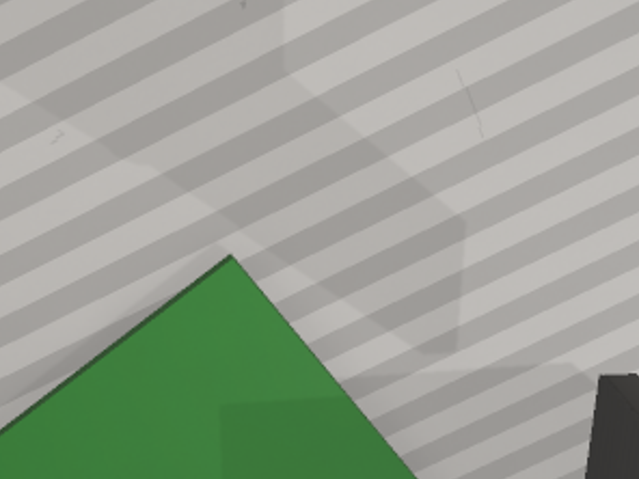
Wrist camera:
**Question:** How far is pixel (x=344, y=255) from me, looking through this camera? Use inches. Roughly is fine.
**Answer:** 6 inches

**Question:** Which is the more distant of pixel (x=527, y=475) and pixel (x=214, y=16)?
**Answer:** pixel (x=527, y=475)

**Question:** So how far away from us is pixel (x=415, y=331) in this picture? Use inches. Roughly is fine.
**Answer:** 6 inches

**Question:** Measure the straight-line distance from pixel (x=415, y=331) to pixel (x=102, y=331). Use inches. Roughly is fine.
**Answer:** 2 inches

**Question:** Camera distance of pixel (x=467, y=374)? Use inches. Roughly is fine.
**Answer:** 7 inches

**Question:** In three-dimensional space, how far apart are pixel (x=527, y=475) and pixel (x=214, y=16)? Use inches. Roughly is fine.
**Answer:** 4 inches

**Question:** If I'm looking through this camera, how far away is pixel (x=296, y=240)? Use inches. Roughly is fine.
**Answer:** 6 inches

